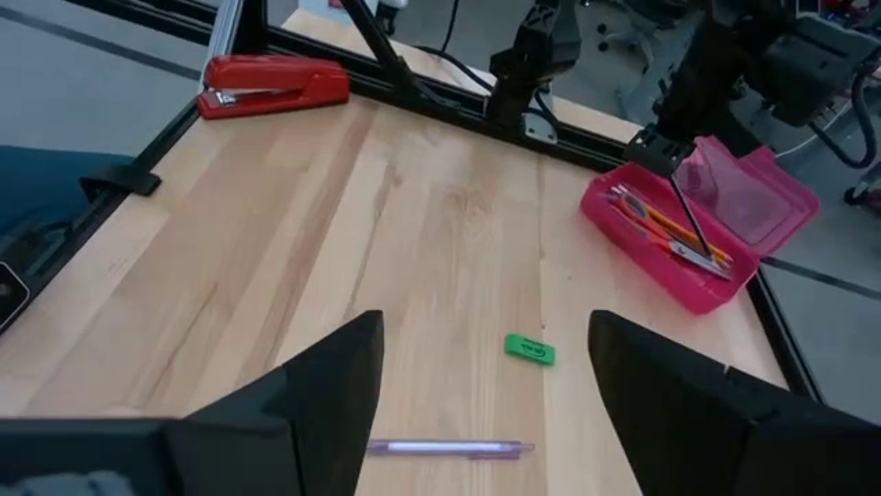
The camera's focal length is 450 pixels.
Work out where to send the fingers, relative to themselves, to reach the green eraser seen at [521, 346]. [cm] Round it. Spell it out. Six centimetres right, then eighteen centimetres down, then twenty-seven centimetres forward.
Is the purple pen seen at [505, 449] found on the right side of the jaws from the camera's view? (yes/no) Yes.
How far must the end effector move forward until its tips are level with the purple pen seen at [505, 449], in cm? Round it. Spell it out. Eighteen centimetres.
